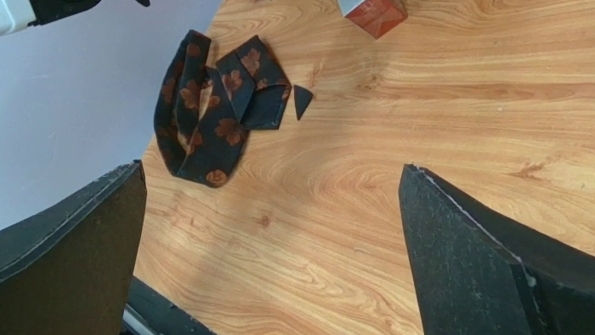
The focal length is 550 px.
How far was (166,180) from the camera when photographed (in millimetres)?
743

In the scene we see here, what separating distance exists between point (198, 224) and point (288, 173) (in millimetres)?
142

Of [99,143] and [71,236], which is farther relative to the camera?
[99,143]

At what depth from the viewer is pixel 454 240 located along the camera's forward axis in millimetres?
105

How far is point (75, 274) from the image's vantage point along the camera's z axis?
4.02 inches

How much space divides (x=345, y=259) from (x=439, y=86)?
16.6cm

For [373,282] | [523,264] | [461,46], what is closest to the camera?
[523,264]

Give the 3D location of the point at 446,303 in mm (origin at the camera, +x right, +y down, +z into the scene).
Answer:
(29, 26, 112)

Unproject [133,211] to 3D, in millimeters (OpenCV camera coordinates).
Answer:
(-43, 11, 141)

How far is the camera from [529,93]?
1.329 feet

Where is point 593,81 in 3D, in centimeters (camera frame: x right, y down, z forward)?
(20.0, -5.9, 37.4)

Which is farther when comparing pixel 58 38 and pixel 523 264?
pixel 58 38

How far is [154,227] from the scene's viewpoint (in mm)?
708

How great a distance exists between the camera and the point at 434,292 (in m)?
0.12

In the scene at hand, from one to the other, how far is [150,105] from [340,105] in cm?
44.1

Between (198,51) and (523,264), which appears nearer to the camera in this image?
(523,264)

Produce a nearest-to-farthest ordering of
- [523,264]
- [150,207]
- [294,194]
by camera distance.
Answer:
[523,264] < [294,194] < [150,207]

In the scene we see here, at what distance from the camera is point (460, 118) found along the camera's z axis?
0.44 m

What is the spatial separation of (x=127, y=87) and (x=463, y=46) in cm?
57.1

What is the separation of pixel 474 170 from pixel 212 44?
532mm

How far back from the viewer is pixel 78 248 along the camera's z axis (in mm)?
104

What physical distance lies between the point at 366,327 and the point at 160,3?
65.3 cm

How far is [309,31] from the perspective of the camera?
0.65 meters
